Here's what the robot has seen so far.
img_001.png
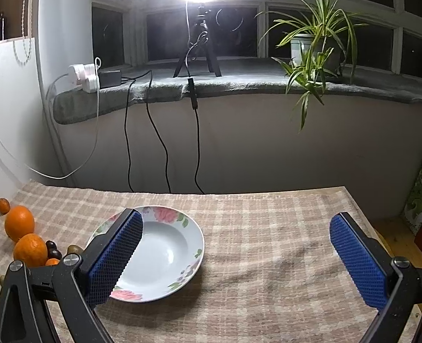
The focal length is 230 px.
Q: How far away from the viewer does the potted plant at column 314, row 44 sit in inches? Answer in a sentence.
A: The potted plant at column 314, row 44 sits about 14.2 in away.
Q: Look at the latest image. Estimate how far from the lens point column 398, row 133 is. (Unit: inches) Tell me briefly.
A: Somewhere near 18.1 in.
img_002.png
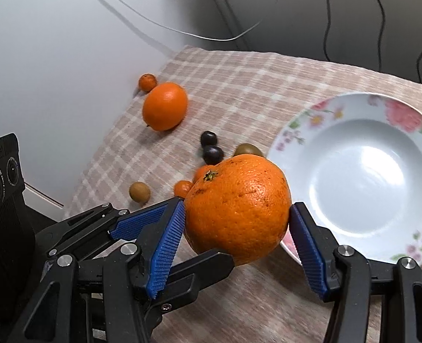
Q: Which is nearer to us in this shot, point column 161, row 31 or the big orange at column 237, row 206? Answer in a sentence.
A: The big orange at column 237, row 206 sits closer.
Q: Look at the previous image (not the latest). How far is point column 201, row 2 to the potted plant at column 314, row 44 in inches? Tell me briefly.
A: About 12.4 in.
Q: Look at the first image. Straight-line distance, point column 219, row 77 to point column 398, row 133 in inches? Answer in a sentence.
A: The distance is about 20.3 in.
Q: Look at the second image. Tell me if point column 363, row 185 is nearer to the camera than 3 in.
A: No.
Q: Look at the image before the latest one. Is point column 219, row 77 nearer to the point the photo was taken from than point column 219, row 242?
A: No.
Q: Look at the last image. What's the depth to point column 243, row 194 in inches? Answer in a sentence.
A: That's 4.3 in.
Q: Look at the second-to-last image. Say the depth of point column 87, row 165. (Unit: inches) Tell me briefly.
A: Estimated at 24.3 in.
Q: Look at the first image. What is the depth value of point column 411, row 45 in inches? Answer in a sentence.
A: It's about 32.6 in away.
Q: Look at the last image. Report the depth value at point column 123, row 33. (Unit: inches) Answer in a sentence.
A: Its depth is about 14.8 in.
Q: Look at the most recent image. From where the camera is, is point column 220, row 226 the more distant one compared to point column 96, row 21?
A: No.
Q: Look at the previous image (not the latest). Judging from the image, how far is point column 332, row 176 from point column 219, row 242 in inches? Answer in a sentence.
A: My estimate is 15.1 in.
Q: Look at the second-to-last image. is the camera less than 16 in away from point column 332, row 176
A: No.
